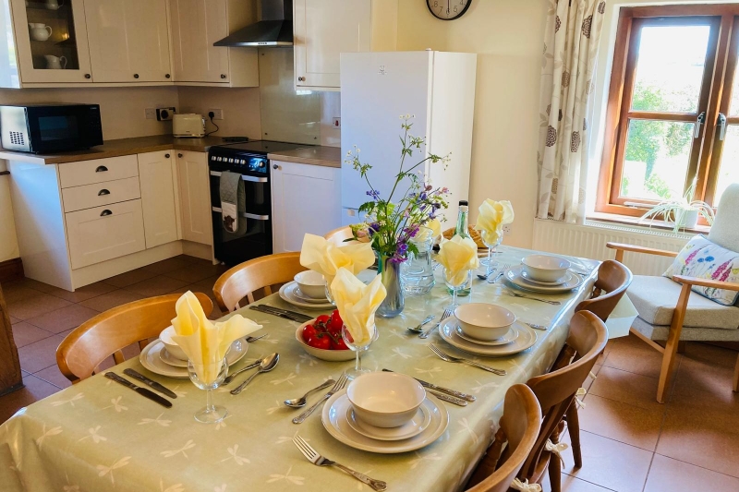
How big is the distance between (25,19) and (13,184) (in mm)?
1115

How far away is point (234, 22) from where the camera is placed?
169 inches

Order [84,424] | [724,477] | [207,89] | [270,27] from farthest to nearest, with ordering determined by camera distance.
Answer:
[207,89] → [270,27] → [724,477] → [84,424]

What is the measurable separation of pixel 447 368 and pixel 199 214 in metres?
3.51

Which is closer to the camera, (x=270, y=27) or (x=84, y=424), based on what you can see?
(x=84, y=424)

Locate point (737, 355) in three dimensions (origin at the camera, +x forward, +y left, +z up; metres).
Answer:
(3.04, -1.96, -0.58)

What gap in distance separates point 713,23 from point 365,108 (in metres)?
2.05

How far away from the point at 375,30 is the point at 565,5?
1149 millimetres

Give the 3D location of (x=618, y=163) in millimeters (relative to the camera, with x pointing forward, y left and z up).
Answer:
(3697, -1608, 531)

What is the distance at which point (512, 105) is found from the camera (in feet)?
12.2

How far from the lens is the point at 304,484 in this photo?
1003 mm

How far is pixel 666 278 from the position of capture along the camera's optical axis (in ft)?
10.3

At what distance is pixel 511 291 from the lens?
1944mm

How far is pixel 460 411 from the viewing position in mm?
1232

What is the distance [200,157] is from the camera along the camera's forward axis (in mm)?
4336

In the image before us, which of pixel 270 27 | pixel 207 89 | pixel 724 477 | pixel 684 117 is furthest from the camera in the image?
pixel 207 89

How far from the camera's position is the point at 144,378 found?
1355 millimetres

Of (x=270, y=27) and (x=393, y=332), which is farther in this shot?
(x=270, y=27)

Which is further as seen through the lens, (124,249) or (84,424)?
(124,249)

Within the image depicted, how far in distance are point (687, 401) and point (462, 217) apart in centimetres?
168

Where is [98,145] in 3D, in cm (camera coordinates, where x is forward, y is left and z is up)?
(414, 196, 73)

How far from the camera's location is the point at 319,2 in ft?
12.3

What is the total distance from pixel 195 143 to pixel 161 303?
3074mm
